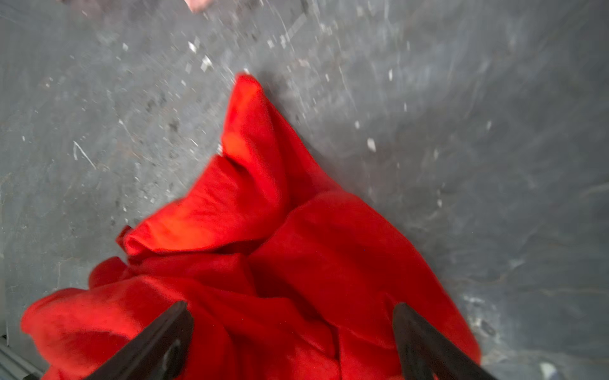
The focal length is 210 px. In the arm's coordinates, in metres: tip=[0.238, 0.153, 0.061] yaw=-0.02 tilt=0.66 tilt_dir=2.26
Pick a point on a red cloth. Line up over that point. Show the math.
Red cloth: pixel (290, 269)
Where the gripper would land: (309, 291)
Offset right in the picture ≈ -0.011 m
Offset up in the picture ≈ 0.009 m
Picture right, in the arm's axes = (cos(yaw), sin(yaw)) = (cos(-0.02), sin(-0.02)) = (1.000, -0.020)
Picture up, in the arm's axes = (-sin(yaw), cos(yaw)) = (0.020, 1.000)
Move = offset right × picture right + offset up × picture up = -0.011 × (1.000, -0.020) + 0.009 × (0.020, 1.000) = (-0.011, 0.009) m
New position = tip + move = (0.238, 0.153) + (-0.011, 0.009) = (0.227, 0.162) m
Distance to move = √((-0.011)² + 0.009²) = 0.014 m
Already lined up (within 0.02 m)? 0.014 < 0.02, so yes
